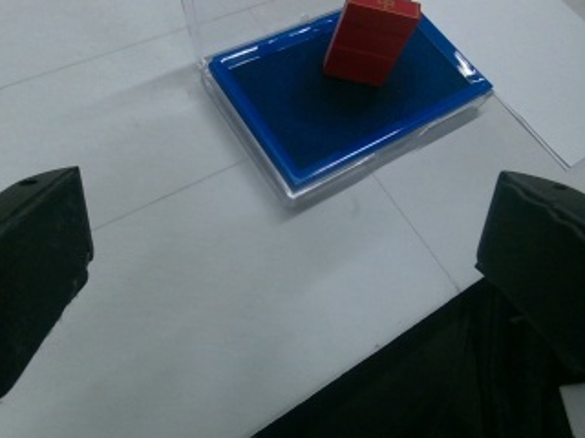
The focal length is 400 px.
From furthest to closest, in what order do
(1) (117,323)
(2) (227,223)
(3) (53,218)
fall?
(2) (227,223) > (1) (117,323) > (3) (53,218)

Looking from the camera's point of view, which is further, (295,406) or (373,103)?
(373,103)

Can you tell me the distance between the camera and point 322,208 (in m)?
0.195

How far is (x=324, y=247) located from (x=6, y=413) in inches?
5.66

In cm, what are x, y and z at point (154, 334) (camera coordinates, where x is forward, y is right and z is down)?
(15.8, -5.7, 4.8)

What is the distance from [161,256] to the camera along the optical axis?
17.1 cm

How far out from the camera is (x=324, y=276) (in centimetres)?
18.2

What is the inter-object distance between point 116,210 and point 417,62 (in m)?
0.176

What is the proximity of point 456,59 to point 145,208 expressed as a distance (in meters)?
0.187

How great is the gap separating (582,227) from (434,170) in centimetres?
15.1

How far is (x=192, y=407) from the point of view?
150mm

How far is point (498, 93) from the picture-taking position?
0.245 m

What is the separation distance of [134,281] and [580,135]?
257mm

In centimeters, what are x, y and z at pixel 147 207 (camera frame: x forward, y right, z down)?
(17.8, -6.8, -0.6)

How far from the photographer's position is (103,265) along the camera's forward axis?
164 millimetres

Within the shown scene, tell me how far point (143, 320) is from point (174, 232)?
4.1 cm

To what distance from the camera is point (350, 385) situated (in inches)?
6.60

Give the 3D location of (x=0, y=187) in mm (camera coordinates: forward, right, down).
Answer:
(168, -133, -15)

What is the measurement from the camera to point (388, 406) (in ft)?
0.567

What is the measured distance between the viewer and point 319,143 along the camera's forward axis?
7.56 inches

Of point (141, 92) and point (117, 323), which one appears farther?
point (141, 92)

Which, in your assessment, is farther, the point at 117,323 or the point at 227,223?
the point at 227,223

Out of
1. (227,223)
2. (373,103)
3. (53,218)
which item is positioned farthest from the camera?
(373,103)
